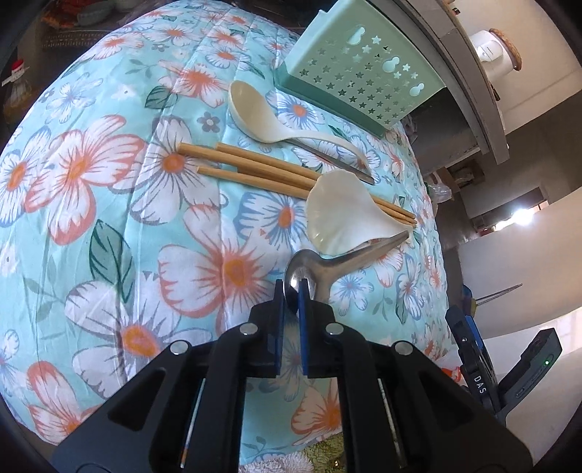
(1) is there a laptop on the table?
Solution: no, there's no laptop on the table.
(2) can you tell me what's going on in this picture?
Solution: a dark gripper is reaching over a flower-patterned table with some spoons, wooden sticks and a perforated basket on it.
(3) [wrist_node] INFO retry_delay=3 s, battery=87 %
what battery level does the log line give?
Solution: the battery level is 87 %.
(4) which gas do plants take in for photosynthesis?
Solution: plants take in carbon dioxide.
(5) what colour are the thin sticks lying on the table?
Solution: they're a light wooden brown.
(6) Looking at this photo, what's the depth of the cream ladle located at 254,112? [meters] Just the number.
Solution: 0.155
